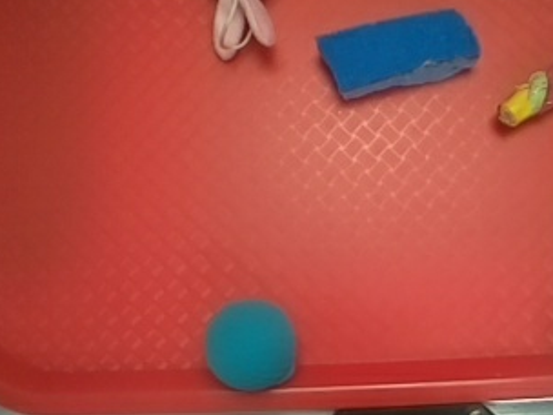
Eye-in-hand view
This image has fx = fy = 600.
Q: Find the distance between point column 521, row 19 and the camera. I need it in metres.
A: around 0.296 m
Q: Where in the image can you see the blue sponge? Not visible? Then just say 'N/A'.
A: column 397, row 51
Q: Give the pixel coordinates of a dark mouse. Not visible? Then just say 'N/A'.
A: N/A
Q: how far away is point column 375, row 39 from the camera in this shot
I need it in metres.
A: around 0.296 m
